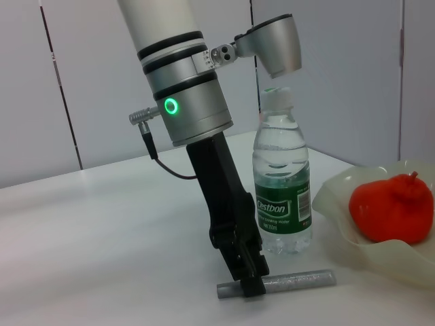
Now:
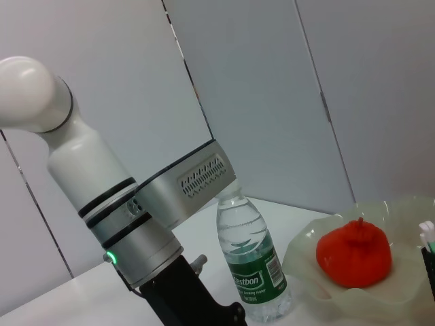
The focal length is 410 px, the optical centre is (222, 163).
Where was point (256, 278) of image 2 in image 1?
[283, 207]
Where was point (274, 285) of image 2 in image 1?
[300, 219]
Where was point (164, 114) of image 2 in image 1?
[212, 25]
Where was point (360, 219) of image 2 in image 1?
[414, 173]
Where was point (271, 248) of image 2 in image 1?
[306, 181]
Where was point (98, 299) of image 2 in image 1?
[105, 195]
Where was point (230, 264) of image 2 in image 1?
[258, 186]
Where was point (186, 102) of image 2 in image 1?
[238, 18]
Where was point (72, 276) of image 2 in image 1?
[81, 169]
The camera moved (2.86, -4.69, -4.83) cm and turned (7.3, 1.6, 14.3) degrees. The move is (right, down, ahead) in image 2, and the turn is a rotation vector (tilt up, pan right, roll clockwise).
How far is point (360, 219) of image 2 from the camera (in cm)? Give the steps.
In image 1: (414, 173)
Lens distortion: small
Without the rotation = (414, 173) rotated by (-7.3, -1.6, -14.3) degrees = (404, 178)
Shift in x = 404 - 360 = 44 px
Pixels from centre = 404 - 222 = 182 px
Depth = (focal length * move right - pixels from centre * move ahead) / shift = (410 * 2.86 - 182 * (-4.83)) / 44 = (1172.6 - (-879.06)) / 44 = 2051.66 / 44 = 46.6 cm
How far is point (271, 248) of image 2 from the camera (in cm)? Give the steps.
In image 1: (306, 181)
Lens distortion: small
Without the rotation = (306, 181) rotated by (-7.3, -1.6, -14.3) degrees = (303, 213)
Shift in y = 213 - 248 = -35 px
Pixels from centre = 213 - 163 = 50 px
Depth = (focal length * move down - pixels from centre * move ahead) / shift = (410 * (-4.69) - 50 * (-4.83)) / (-35) = (-1922.9 - (-241.5)) / (-35) = -1681.4 / (-35) = 48.0 cm
